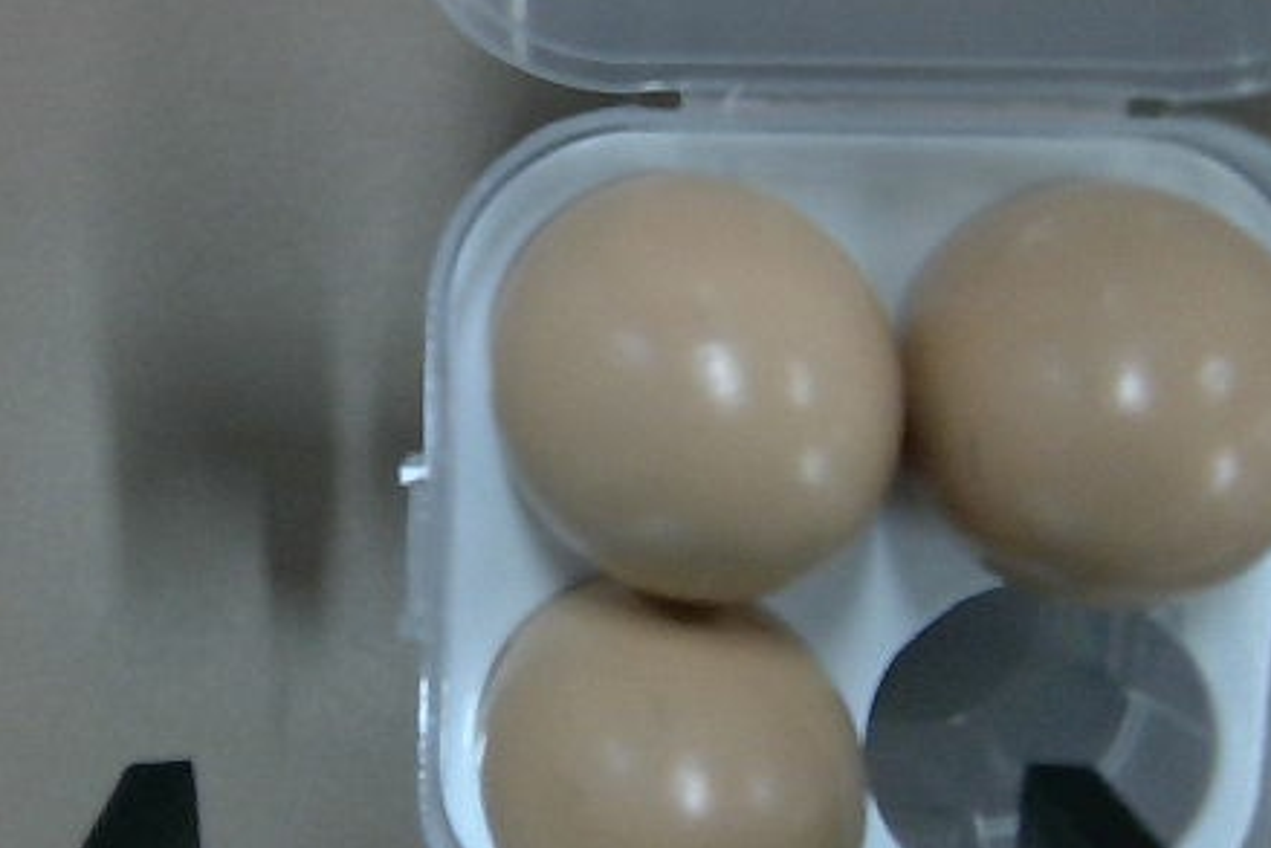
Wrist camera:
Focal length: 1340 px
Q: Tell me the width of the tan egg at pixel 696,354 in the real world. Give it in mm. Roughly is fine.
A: Maybe 39 mm.
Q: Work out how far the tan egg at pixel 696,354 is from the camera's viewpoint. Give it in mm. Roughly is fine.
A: That's 124 mm.
